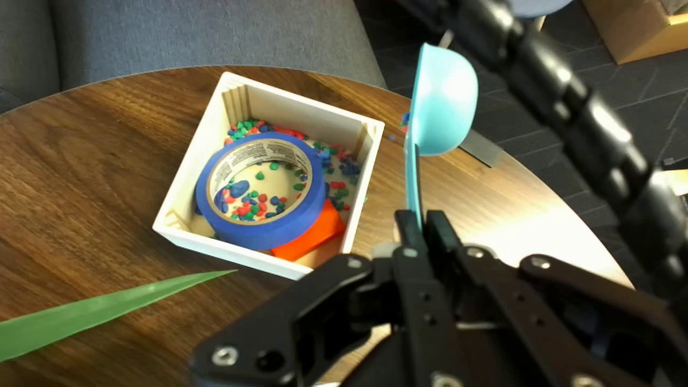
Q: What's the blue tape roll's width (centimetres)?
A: 9.3
